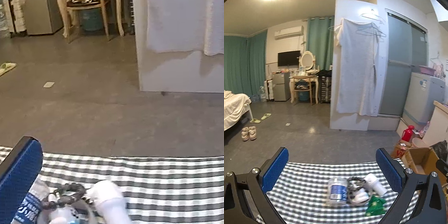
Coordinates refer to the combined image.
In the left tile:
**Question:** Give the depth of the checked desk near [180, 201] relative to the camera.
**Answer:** 0.34 m

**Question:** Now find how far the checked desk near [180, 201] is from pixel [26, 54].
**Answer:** 2.56 m

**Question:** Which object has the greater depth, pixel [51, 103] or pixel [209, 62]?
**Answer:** pixel [51, 103]

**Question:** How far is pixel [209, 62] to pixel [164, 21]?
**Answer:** 0.38 m

